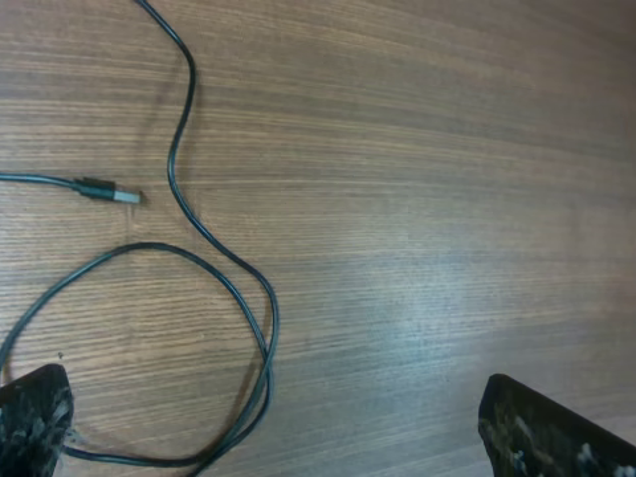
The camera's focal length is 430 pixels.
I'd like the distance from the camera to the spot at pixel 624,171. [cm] 45.0 cm or so.
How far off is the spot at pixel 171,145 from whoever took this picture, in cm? Around 23.7 cm.
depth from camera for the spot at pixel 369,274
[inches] I'd estimate 11.5 in.
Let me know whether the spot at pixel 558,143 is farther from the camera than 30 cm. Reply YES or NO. YES
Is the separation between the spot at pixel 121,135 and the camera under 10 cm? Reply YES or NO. NO
